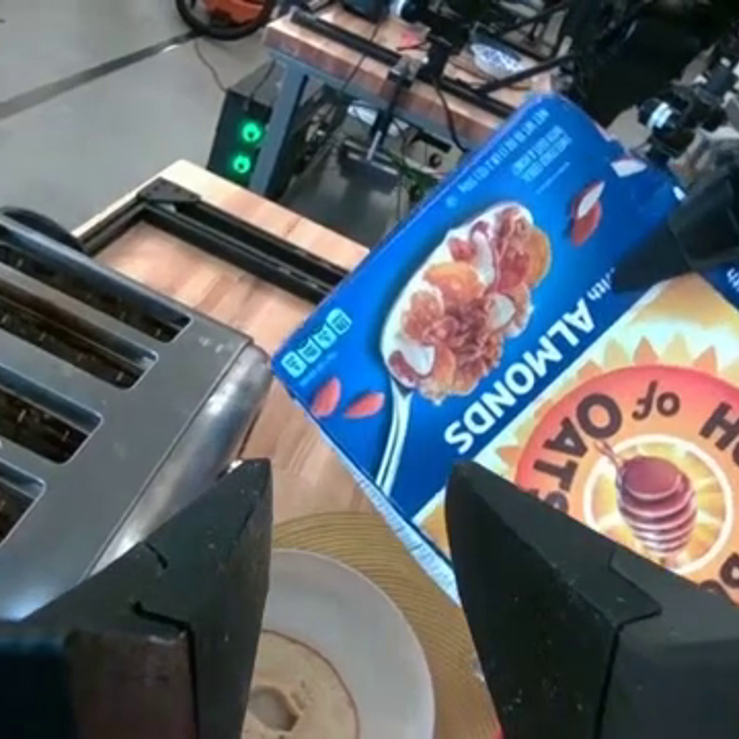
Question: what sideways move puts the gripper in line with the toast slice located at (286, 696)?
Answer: 2.5 cm to the left.

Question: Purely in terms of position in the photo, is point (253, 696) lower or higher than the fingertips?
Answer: Lower.

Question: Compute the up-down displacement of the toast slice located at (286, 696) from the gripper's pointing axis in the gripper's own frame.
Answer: 28.3 cm down.

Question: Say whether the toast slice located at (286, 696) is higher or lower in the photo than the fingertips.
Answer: Lower.

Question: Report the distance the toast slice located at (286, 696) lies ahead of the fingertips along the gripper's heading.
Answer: 23.2 cm.

